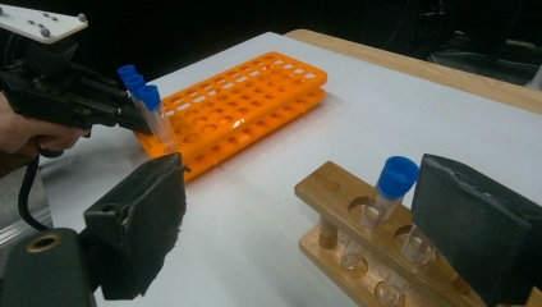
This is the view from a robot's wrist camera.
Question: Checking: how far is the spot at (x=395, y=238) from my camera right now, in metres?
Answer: 0.151

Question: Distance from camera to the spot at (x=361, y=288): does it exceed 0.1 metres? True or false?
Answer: true

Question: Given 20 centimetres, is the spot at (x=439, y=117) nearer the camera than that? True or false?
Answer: false

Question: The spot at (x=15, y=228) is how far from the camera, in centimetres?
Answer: 114.5

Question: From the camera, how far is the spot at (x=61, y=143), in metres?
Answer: 0.304

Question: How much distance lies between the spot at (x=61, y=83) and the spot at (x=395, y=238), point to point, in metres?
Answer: 0.316

